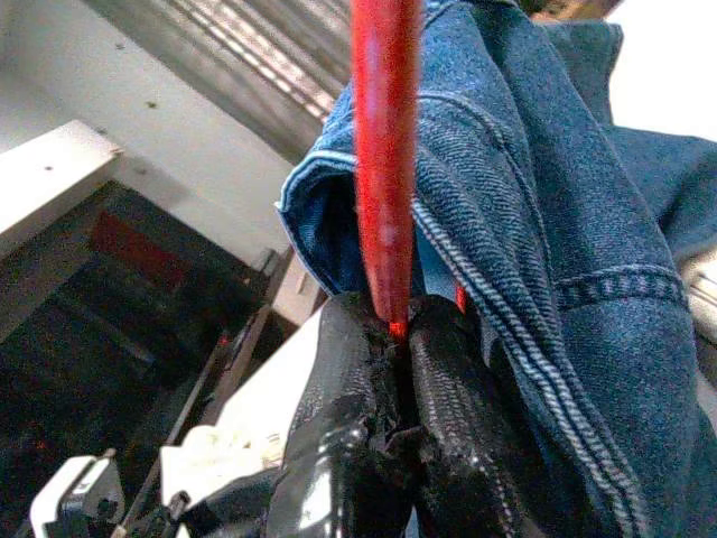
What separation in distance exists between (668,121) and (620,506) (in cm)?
37.3

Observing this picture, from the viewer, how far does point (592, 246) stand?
0.120 meters

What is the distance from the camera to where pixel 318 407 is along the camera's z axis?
0.061m

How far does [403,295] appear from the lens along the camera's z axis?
71 mm

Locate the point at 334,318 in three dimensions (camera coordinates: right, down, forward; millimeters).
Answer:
(-4, 9, 79)

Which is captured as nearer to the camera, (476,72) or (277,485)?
(277,485)

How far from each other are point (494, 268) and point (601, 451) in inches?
1.21

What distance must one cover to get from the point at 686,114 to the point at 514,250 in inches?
13.40

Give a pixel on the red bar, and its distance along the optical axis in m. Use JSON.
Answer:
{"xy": [383, 168], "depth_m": 0.058}

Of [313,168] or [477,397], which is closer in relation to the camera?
[477,397]

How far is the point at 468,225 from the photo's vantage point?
2.98 inches

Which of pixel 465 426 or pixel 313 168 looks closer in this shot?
pixel 465 426

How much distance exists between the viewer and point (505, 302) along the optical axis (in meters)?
0.072

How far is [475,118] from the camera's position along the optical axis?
0.107 m

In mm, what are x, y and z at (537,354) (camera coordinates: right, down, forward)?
(27, 13, 69)

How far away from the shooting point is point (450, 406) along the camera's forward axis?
61 mm

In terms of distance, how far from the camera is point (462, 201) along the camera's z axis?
0.251ft

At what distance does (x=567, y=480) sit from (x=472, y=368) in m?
0.022
